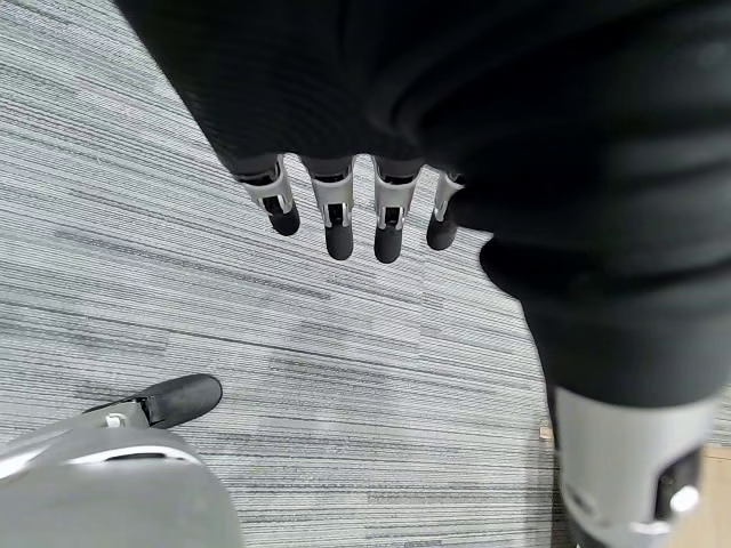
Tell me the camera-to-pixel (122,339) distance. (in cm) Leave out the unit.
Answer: 49.2
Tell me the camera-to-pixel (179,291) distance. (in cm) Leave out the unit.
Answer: 52.6
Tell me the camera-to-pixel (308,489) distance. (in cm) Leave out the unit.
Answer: 57.4
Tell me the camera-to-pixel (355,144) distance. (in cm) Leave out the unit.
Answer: 7.1
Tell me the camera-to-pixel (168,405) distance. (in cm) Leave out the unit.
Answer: 46.5
